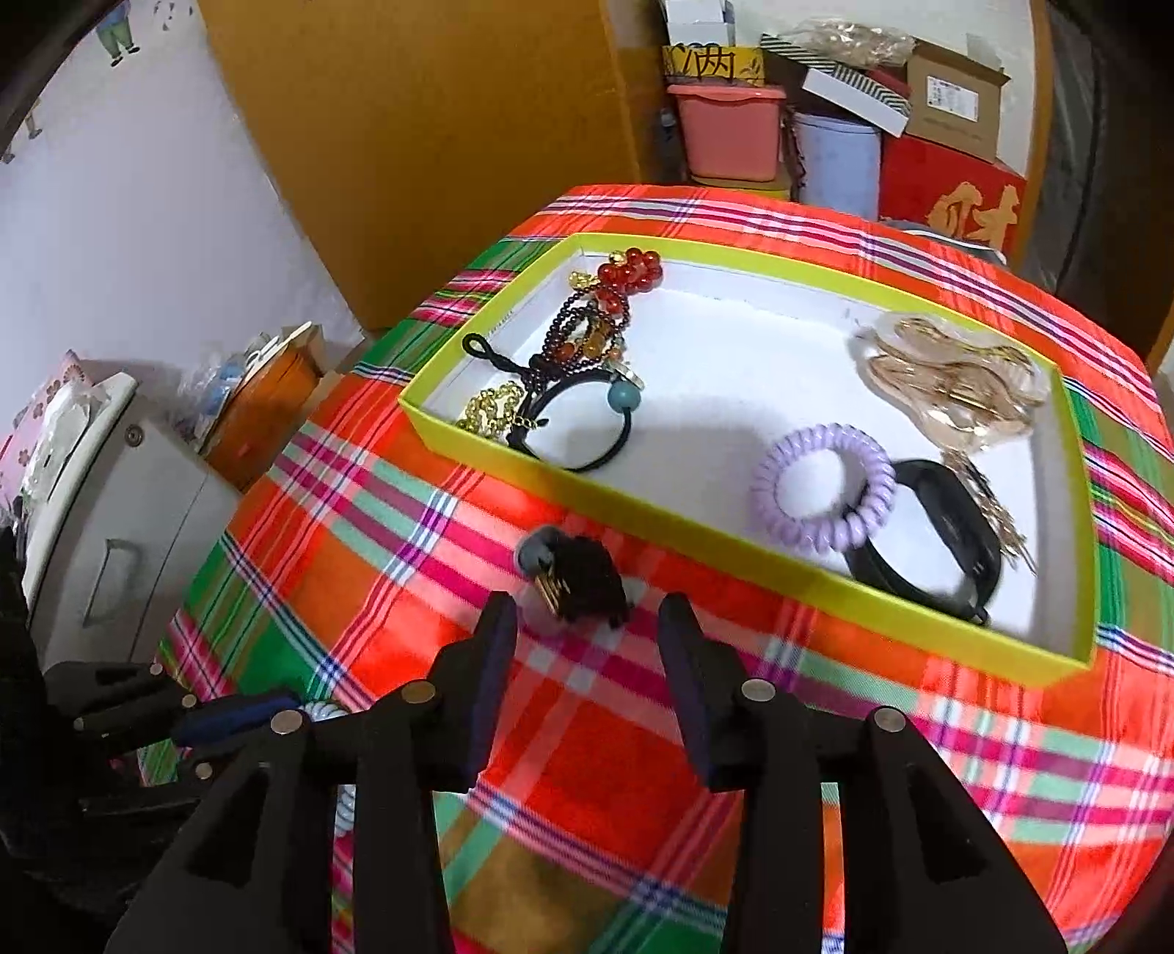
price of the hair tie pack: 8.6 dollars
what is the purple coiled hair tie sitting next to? it's next to a black wristband.
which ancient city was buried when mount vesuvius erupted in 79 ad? pompeii was buried by the eruption.
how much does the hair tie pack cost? 8.6 dollars
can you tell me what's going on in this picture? a black gripper is reaching over a table with a plaid cloth, where a shallow box holds bracelets, hair ties and other small accessories.
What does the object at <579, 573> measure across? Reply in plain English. The object at <579, 573> measures 2.6 cm across.
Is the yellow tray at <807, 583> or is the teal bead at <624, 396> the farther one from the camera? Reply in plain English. Between the yellow tray at <807, 583> and the teal bead at <624, 396>, the greater distance from the camera belongs to the teal bead.
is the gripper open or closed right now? it's open
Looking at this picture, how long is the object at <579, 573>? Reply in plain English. Based on the photo, the length of the object at <579, 573> is estimated at 4.2 cm.
